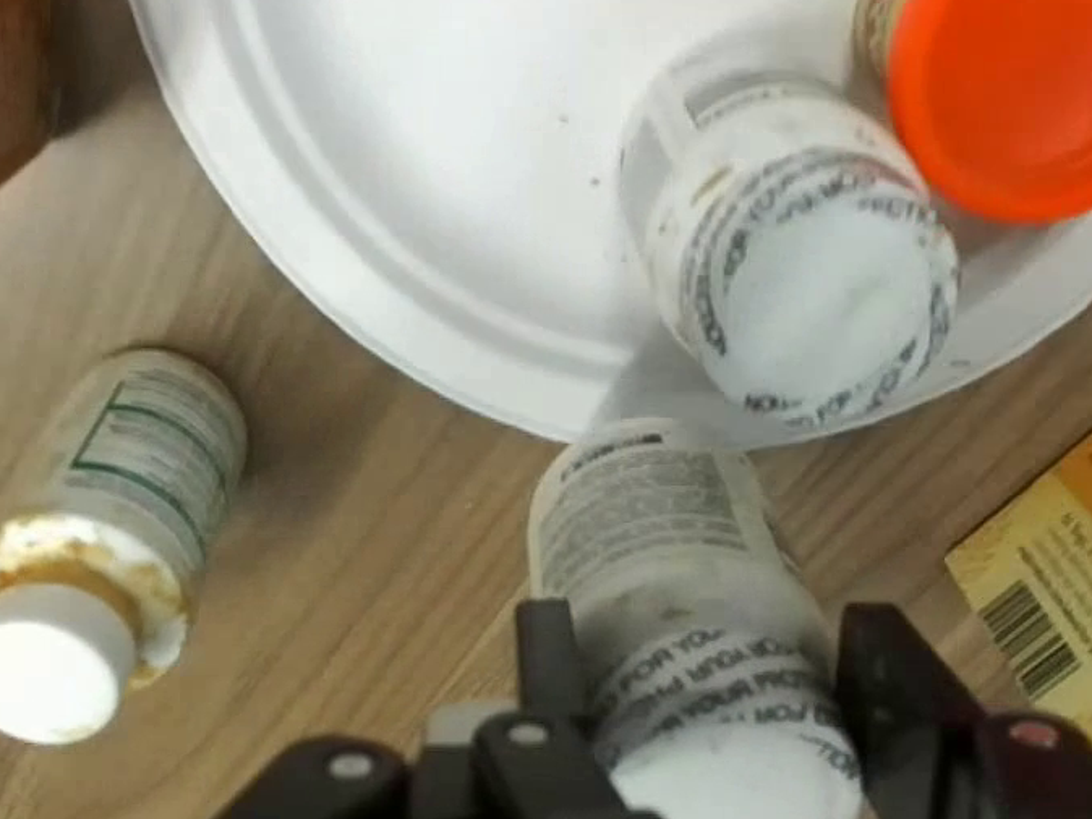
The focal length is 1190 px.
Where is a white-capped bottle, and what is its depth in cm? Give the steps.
Pixel: (101, 526)
Opposite edges: (24, 497), (189, 608)
Apparent size = √((189 − 24)² + (608 − 497)²) = 199 px
Actual size ≈ 3.5 cm
Distance from the camera = focal length × actual size ÷ apparent size = 1190 × 3.5 ÷ 199 = 20.9 cm
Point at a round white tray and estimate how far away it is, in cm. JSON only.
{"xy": [362, 138], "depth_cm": 23.6}
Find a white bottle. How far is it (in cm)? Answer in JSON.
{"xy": [815, 282], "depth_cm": 17.4}
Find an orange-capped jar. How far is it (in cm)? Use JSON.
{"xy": [1057, 55], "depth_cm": 18.6}
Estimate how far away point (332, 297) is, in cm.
24.4
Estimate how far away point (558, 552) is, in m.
0.194
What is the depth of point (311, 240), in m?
0.237
